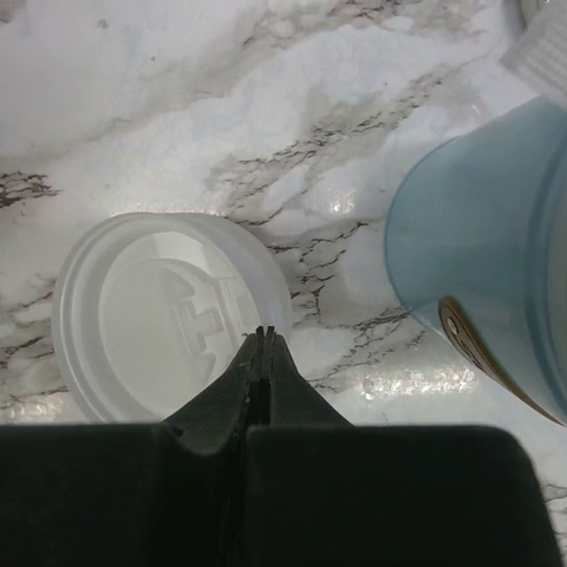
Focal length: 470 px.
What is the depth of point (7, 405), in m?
0.238
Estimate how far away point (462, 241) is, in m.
0.136
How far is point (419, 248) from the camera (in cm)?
17.6
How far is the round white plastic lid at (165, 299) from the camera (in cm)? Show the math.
Physical span ≈ 10.6 cm
Edge pixels: (60, 367), (258, 240)
Apparent span = sqrt((258 - 60)^2 + (367 - 240)^2) = 235 px
Depth = focal length * physical span / apparent span = 470 * 10.6 / 235 = 21.2 cm
